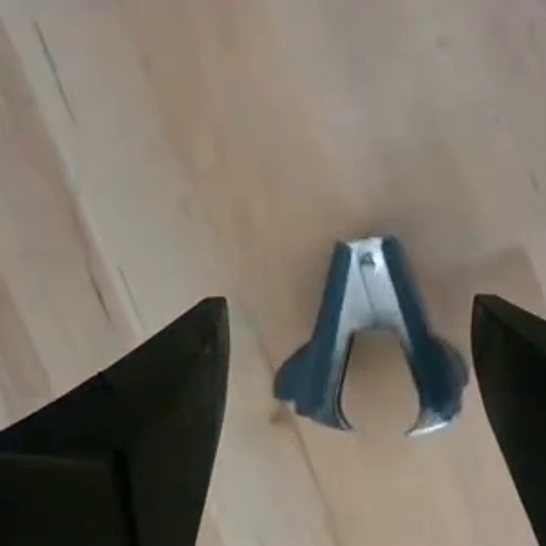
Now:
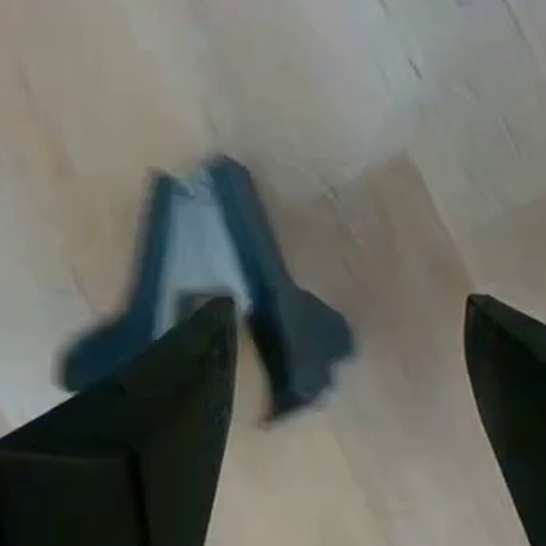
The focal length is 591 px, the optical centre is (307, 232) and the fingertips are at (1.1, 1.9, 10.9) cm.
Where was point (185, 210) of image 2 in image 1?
[353, 269]
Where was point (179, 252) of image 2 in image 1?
[351, 302]
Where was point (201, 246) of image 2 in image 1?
[374, 303]
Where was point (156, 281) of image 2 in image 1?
[334, 323]
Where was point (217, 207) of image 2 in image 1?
[379, 269]
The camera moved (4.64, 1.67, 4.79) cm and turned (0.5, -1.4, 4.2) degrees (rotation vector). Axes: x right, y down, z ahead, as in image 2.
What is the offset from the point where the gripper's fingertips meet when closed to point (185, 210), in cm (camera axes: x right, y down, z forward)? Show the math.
Same point in image 1: (353, 269)
Lens distortion: small
Corrected for the turn = (353, 269) rotated by (-0.5, 1.4, -4.2) degrees = (370, 270)
Disparity in x = 370 − 185 = 185 px
Pixels from centre = 370 − 307 = 63 px
Depth = (focal length × move right − pixels from centre × move ahead) / disparity = (591 × 4.64 − 63 × 4.79) / 185 = (2742.24 − 301.77) / 185 = 2440.47 / 185 = 13.2 cm
Right of the camera = (x − centre x) × depth / focal length = (185 − 307) × 13.2 / 591 = -2.7 cm
Down from the camera = (y − centre y) × depth / focal length = (210 − 232) × 13.2 / 591 = -0.5 cm
From the fingertips = (right, down, depth) − fingertips = (-2.7, -0.5, 13.2) − (1.1, 1.9, 10.9) = (-3.8, -2.4, 2.3) cm
Between the fingers? no
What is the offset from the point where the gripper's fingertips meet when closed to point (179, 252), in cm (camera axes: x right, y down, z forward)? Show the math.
Same point in image 1: (351, 302)
Lens distortion: small
Corrected for the turn = (351, 302) rotated by (-0.5, 1.4, -4.2) degrees = (371, 303)
Disparity in x = 371 − 179 = 192 px
Pixels from centre = 371 − 307 = 64 px
Depth = (focal length × move right − pixels from centre × move ahead) / disparity = (591 × 4.64 − 64 × 4.79) / 192 = (2742.24 − 306.56) / 192 = 2435.68 / 192 = 12.7 cm
Right of the camera = (x − centre x) × depth / focal length = (179 − 307) × 12.7 / 591 = -2.8 cm
Down from the camera = (y − centre y) × depth / focal length = (252 − 232) × 12.7 / 591 = 0.4 cm
From the fingertips = (right, down, depth) − fingertips = (-2.8, 0.4, 12.7) − (1.1, 1.9, 10.9) = (-3.9, -1.5, 1.8) cm
Between the fingers? no
